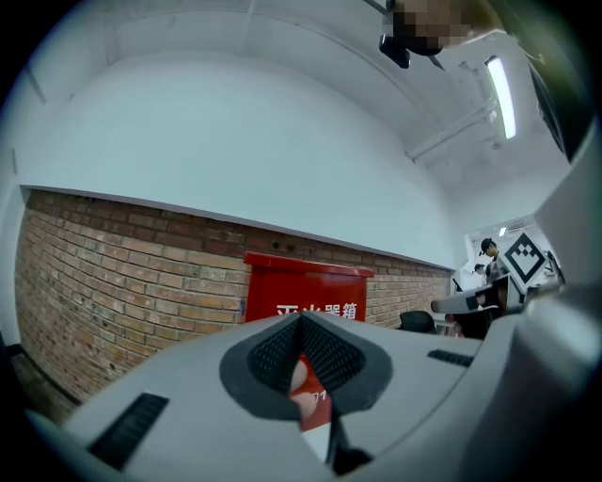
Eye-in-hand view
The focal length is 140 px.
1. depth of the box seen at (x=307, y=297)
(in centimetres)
30.1 centimetres
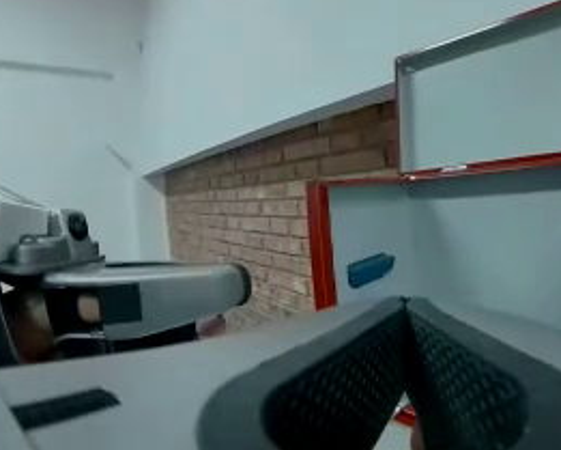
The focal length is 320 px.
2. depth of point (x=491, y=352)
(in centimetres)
7.2 centimetres
